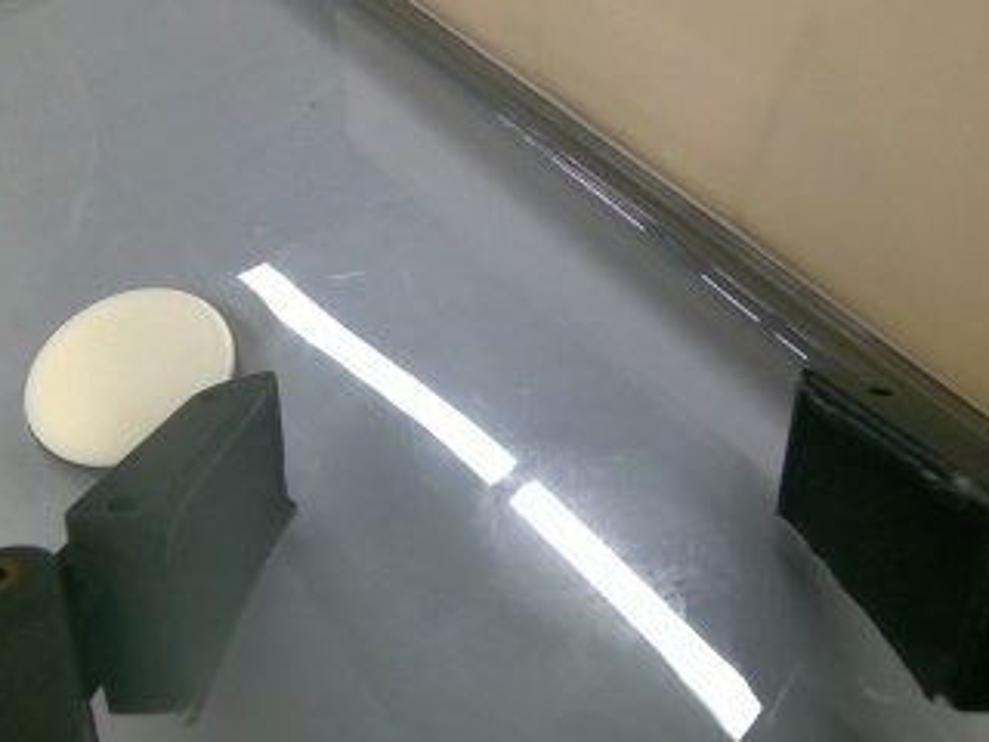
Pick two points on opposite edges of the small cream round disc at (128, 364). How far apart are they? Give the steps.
Physical size ≈ 3.5 cm
Edges: (36, 433), (210, 304)
Size in the image = √((210 − 36)² + (433 − 304)²) = 217 px
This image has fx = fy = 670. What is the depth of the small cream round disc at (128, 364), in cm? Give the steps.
Depth = focal length × physical size / size in the image = 670 × 3.5 / 217 = 10.8 cm
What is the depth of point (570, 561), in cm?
10.2
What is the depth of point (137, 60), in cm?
16.6
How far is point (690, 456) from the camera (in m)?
0.11
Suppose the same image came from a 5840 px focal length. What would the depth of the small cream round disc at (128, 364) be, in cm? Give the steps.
Depth = focal length × physical size / size in the image = 5840 × 3.5 / 217 = 94.2 cm
